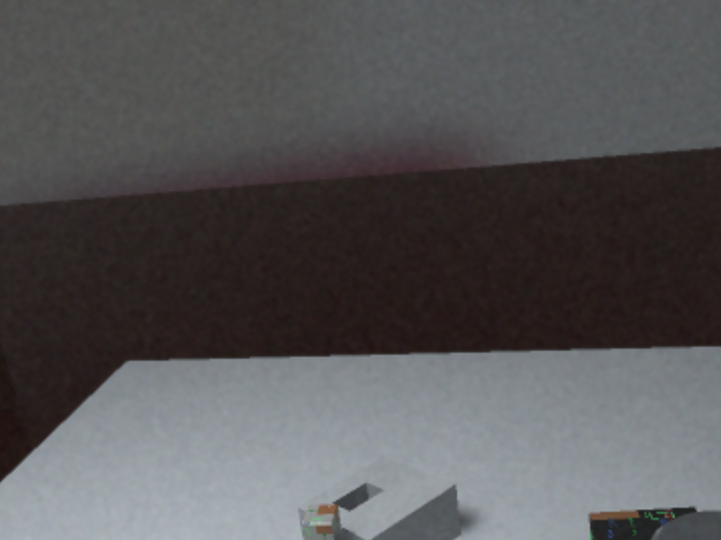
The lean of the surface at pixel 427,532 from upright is 0°.
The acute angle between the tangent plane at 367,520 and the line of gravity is 90°.
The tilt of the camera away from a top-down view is 72°.
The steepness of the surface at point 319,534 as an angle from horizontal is 89°.
